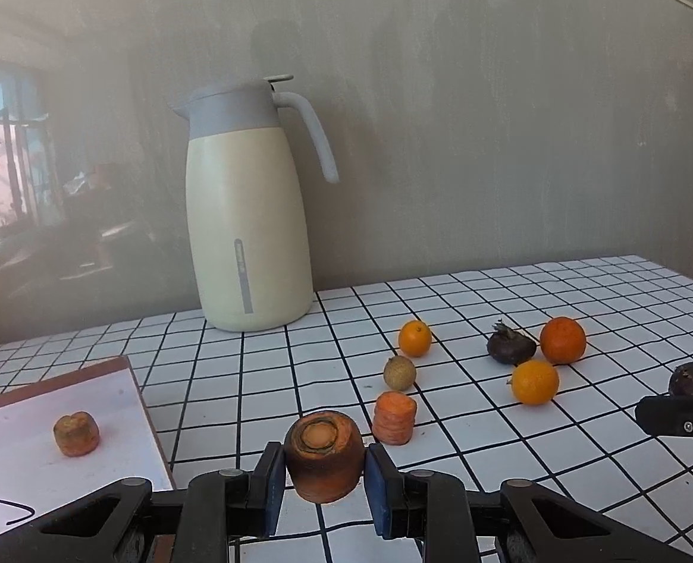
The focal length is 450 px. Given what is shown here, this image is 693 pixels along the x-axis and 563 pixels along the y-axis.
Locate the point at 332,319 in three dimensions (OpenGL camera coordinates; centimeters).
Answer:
(-1.6, -4.2, -49.7)

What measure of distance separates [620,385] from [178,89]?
600 millimetres

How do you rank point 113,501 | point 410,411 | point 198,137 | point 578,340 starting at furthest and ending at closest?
point 198,137, point 578,340, point 410,411, point 113,501

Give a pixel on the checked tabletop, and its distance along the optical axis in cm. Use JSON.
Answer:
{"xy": [594, 293], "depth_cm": 51.8}

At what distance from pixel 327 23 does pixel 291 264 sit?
1.122 ft

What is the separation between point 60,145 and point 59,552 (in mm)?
621

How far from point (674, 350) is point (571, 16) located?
0.558 m

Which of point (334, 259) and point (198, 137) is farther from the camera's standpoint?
point (334, 259)

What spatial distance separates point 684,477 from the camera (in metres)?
0.205

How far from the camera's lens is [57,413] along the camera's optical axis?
30.1 centimetres

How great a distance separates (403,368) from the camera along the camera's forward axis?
340mm

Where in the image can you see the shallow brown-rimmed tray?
(131,390)

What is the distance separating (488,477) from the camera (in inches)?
9.49

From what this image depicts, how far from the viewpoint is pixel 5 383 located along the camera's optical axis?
39.5cm

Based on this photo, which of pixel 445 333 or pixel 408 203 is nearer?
pixel 445 333

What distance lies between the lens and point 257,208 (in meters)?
0.449

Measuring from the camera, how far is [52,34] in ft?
1.505

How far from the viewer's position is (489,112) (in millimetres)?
602

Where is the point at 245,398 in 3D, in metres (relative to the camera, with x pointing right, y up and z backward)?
(-0.083, -0.095, -0.350)
